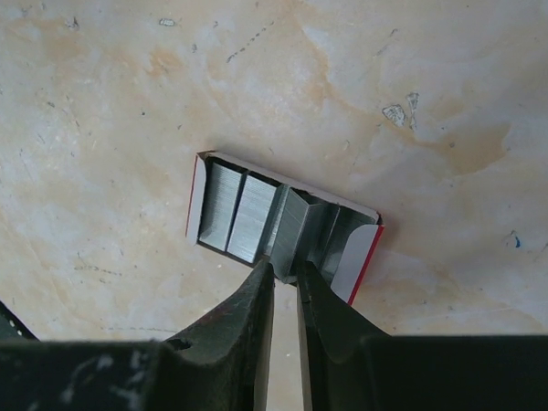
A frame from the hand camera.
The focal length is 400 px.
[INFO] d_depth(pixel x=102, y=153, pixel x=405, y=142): 5.1 cm
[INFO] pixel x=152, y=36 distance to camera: 14.6 cm
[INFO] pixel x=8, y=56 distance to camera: 17.5 cm
